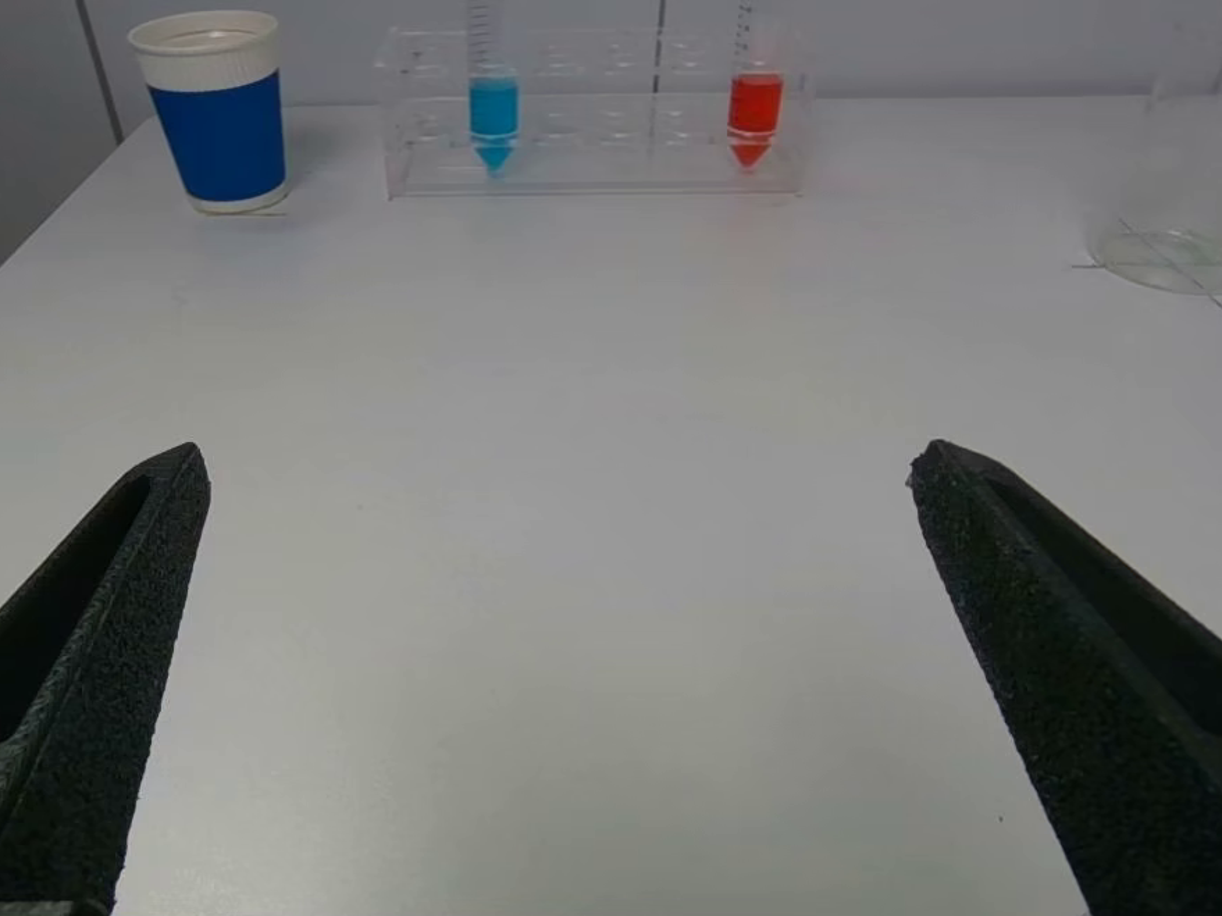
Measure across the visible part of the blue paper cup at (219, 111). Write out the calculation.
Physical size ≈ 6.5 cm
Edges: (158, 116), (280, 108)
Apparent size = √((280 - 158)² + (116 - 108)²) = 122 px
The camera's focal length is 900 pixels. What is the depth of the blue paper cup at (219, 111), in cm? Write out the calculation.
Depth = focal length × physical size / apparent size = 900 × 6.5 / 122 = 48.0 cm
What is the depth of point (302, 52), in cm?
64.9
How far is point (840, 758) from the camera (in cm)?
23.7
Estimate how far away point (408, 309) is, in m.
0.428
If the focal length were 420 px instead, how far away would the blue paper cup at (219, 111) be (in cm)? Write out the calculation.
Depth = focal length × physical size / apparent size = 420 × 6.5 / 122 = 22.4 cm
